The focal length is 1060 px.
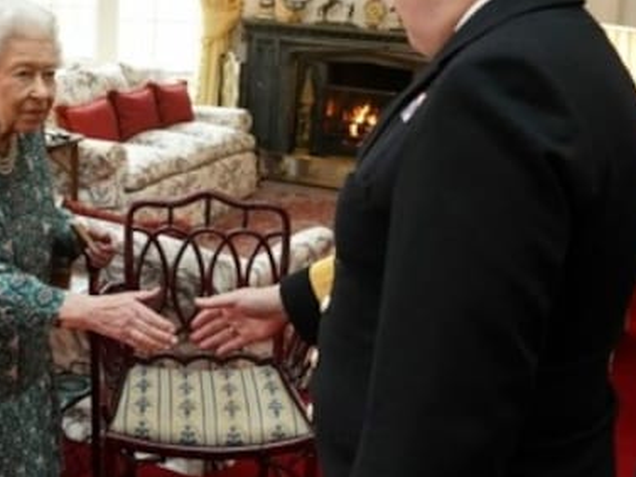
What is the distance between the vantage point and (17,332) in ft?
6.86

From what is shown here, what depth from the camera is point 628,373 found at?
14.7ft

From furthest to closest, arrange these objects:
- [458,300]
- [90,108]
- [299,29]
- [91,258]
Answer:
[299,29], [90,108], [91,258], [458,300]

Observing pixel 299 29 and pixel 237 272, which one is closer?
pixel 237 272

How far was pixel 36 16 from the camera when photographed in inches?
81.2

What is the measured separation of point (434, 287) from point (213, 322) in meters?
0.83

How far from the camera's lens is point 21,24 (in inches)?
80.0

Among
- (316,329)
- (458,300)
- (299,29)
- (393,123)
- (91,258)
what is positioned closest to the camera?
(458,300)

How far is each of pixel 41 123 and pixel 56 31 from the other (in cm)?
19

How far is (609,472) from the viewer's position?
3.91 ft

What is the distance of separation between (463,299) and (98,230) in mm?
1964

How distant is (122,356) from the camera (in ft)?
9.11

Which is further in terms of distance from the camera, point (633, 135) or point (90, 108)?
point (90, 108)

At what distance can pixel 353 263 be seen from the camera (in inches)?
42.4

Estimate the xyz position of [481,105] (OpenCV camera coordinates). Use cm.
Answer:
(14, -11, 91)

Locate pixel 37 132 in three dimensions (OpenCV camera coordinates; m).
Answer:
(-0.58, -0.22, 2.19)

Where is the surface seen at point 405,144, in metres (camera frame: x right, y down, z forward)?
(0.08, -0.09, 0.97)

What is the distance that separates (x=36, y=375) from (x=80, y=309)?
0.38m

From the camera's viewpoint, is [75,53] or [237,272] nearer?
[237,272]

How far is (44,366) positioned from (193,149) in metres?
4.54

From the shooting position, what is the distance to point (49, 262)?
2301 millimetres

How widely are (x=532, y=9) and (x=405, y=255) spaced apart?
0.87ft

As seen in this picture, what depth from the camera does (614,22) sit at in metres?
7.36
